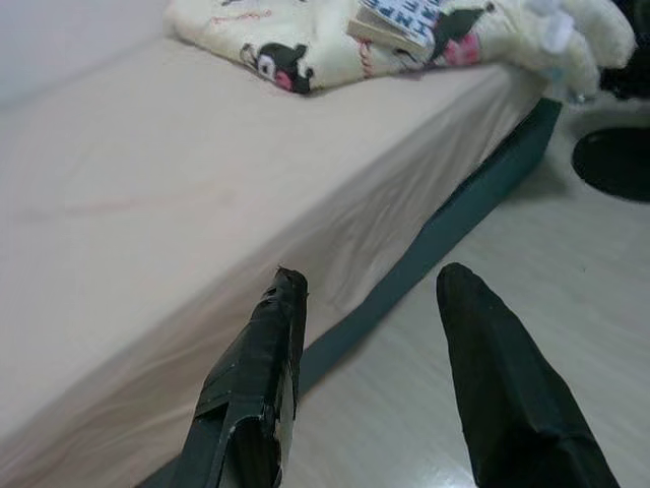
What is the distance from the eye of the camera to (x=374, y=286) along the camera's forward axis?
0.780 m

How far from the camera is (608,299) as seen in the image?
89.0cm

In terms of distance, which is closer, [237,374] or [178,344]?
[237,374]

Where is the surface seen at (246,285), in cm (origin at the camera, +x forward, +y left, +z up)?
(58.6, 11.6, -5.9)

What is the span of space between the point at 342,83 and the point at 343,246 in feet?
1.075

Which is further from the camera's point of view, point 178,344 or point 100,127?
point 100,127

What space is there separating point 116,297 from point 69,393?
125mm

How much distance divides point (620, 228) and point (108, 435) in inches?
44.65

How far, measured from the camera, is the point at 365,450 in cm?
78.0

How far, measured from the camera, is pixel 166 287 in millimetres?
549

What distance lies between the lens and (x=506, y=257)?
1.004 meters

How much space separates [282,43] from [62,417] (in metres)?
0.737

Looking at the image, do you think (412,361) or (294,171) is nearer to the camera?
(294,171)

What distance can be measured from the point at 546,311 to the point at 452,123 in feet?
1.526

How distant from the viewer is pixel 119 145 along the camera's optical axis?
802 millimetres

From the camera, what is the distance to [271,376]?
0.067 m

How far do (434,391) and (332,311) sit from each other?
28.1cm

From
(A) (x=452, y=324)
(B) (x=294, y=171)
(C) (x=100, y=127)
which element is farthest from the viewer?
(C) (x=100, y=127)

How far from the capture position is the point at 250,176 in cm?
67.1

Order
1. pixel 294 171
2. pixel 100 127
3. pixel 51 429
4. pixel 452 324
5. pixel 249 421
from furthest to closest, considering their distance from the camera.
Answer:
pixel 100 127 → pixel 294 171 → pixel 51 429 → pixel 452 324 → pixel 249 421

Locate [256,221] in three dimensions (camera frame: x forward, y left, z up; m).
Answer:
(0.606, 0.105, 0.032)

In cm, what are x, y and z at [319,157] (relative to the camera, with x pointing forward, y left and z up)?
(67.7, 1.5, 13.9)

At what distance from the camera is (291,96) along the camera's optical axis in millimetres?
806
